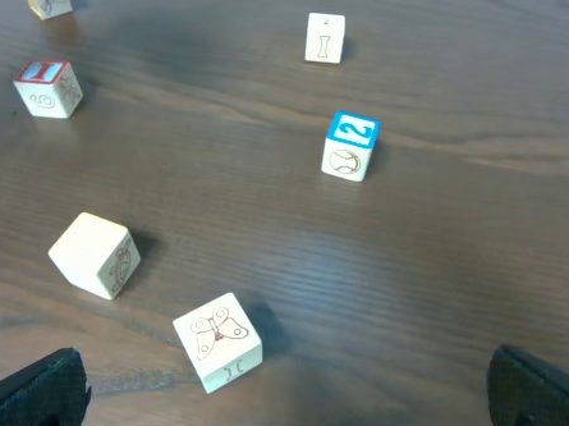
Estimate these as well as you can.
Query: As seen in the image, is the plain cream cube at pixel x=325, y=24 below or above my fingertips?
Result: above
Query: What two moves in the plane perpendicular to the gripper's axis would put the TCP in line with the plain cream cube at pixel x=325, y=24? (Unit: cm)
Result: 3.5cm to the right and 8.2cm up
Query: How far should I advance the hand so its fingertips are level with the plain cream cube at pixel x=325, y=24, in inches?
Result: 12.1in
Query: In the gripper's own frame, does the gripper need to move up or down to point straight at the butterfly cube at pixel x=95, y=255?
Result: down
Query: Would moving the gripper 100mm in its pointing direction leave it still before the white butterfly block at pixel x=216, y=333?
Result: no
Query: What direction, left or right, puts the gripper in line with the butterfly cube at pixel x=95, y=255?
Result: left
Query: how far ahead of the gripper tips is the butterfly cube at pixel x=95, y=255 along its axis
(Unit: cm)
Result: 10.6cm
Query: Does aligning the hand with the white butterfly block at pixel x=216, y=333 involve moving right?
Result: no
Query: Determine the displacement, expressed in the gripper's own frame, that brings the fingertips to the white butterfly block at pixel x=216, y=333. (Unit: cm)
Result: 2.8cm to the left, 4.7cm down and 7.6cm forward
